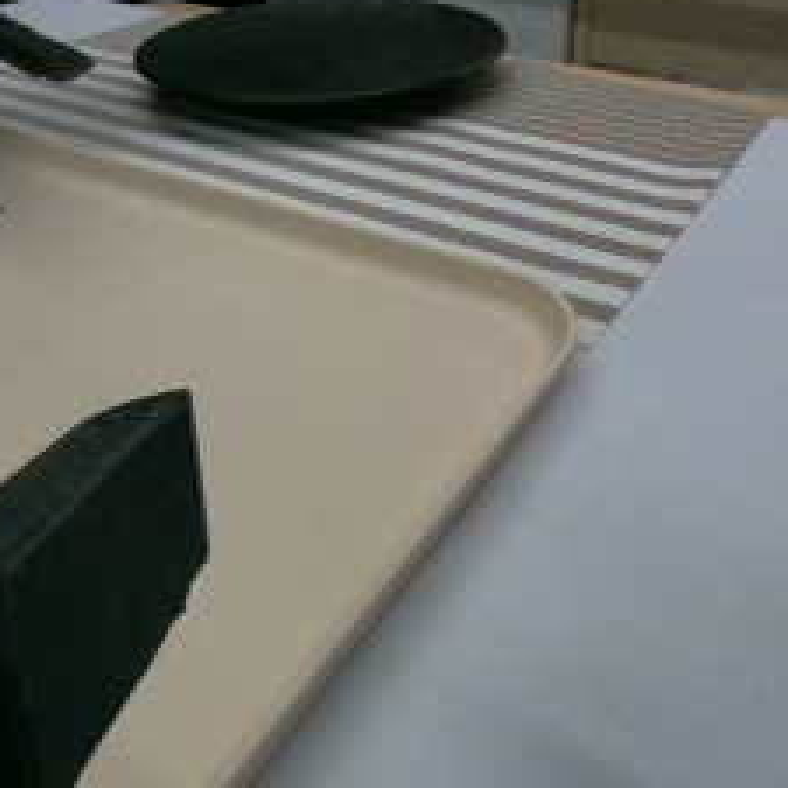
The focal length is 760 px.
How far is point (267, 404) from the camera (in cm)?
21.4
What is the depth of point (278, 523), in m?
0.18
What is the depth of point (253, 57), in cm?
44.7
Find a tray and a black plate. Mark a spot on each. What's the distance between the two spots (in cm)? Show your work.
Tray: at (1, 288), depth: about 26.2 cm
Black plate: at (323, 50), depth: about 45.8 cm
Gap in the image plane: about 17.9 cm
Depth gap = 45.8 - 26.2 = 19.6 cm
Total distance = sqrt(gap in the image plane^2 + depth gap^2) = sqrt(17.9^2 + 19.6^2) = 26.5 cm
